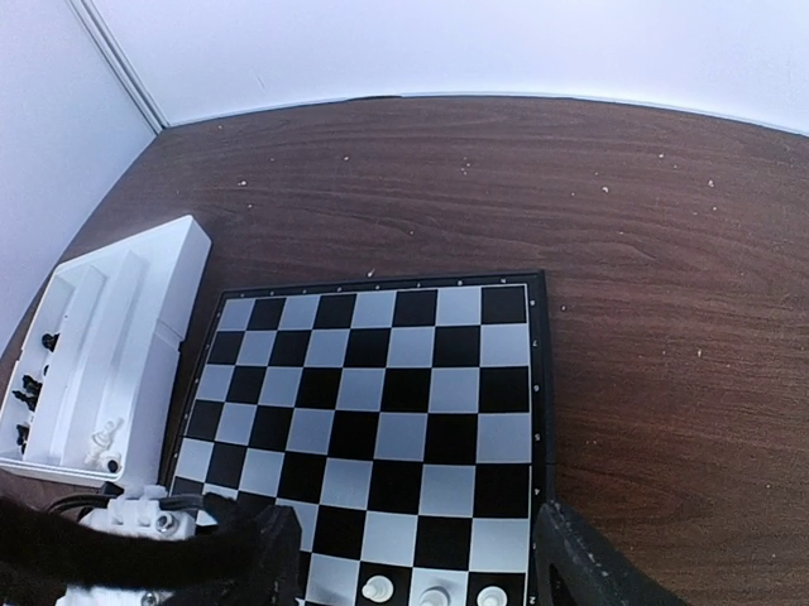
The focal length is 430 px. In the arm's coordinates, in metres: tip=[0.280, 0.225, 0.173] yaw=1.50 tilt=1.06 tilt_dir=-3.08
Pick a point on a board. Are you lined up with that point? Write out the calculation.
Board: at (379, 392)
Spot straight below the gripper: (481, 551)
Error right in the image: about -0.059 m
Error up in the image: about 0.106 m
Image right, in the arm's axes = (cos(yaw), sin(yaw)) = (cos(1.50), sin(1.50)) = (0.071, 0.997)
Image up, in the arm's axes = (-sin(yaw), cos(yaw)) = (-0.997, 0.071)
Move = error right * image right + error up * image up = -0.059 * (0.071, 0.997) + 0.106 * (-0.997, 0.071) = (-0.110, -0.051) m
New position = tip + move = (0.280, 0.225) + (-0.110, -0.051) = (0.170, 0.174) m
Length of the move = sqrt((-0.110)^2 + (-0.051)^2) = 0.121 m
Lined up (within 0.02 m)? 0.121 >= 0.02, so no
